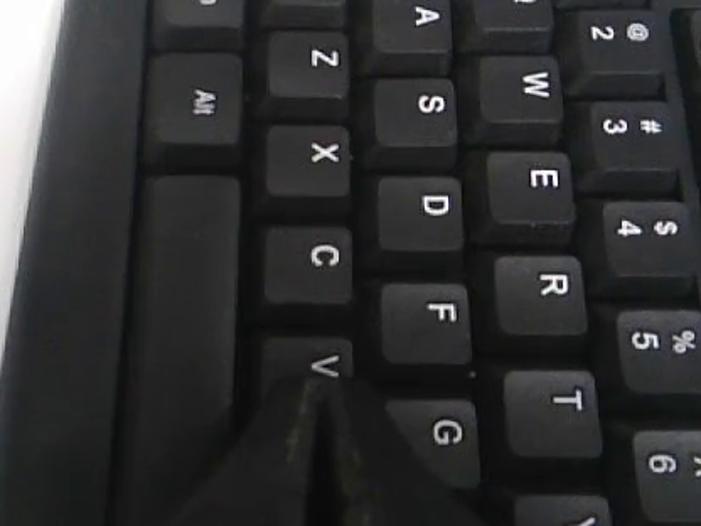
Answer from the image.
Input: At what distance from the camera does the spot at pixel <223, 341> appear? Answer in inches. Just the number.
Output: 5.2
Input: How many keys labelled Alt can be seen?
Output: There is one key labelled Alt.
Input: Roughly how far is the space bar at pixel <176, 353> from the spot at pixel <112, 152> in the actual scene? Answer in inches. Just the number.
Output: 1.5
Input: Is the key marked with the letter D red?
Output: No, it's black.
Input: What distance separates the spot at pixel <219, 73> from the camera? Answer in inches. Just the number.
Output: 5.8
Input: From the camera's point of view, is the spot at pixel <390, 4> or the space bar at pixel <176, 353> farther away?
Output: spot at pixel <390, 4>
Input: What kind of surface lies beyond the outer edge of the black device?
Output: A plain white surface
